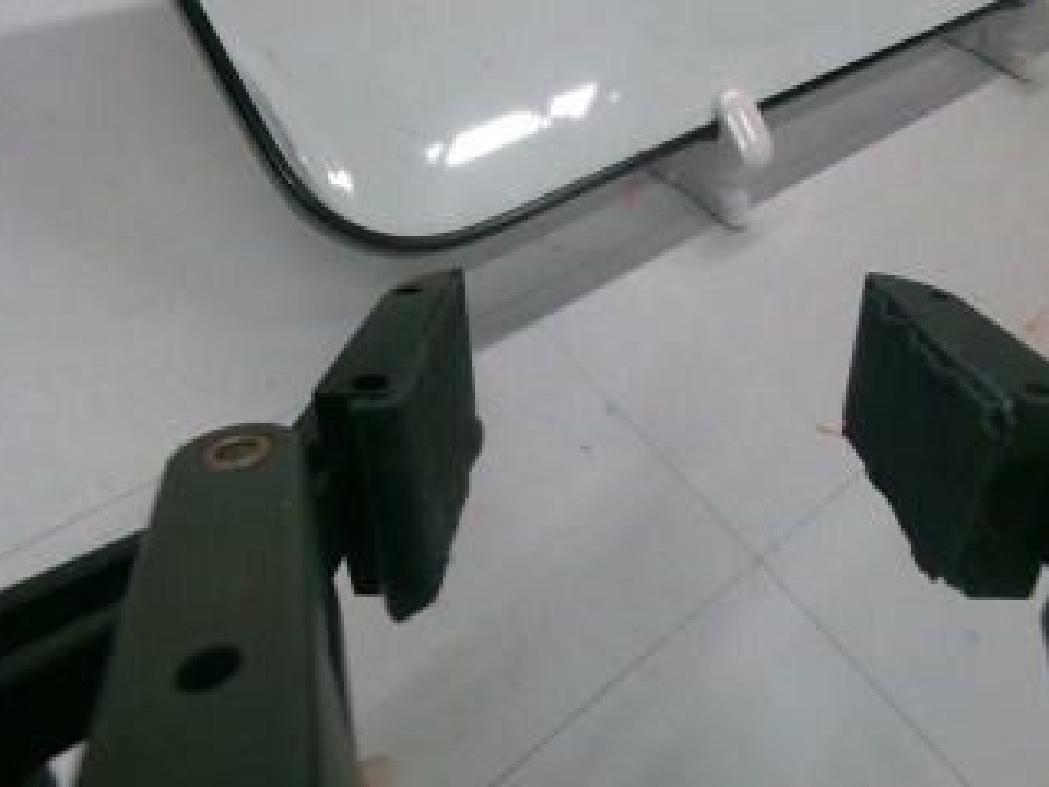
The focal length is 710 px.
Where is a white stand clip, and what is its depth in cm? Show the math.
Position in the image: (703, 172)
Opposite edges: (696, 200), (766, 126)
Size in pixels = sqrt((766 - 696)^2 + (200 - 126)^2) = 102 px
Real size ≈ 3.1 cm
Depth = focal length * real size / size in pixels = 710 * 3.1 / 102 = 21.6 cm
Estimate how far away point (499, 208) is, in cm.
16.7
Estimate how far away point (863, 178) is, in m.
0.243
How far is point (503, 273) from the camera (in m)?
0.199
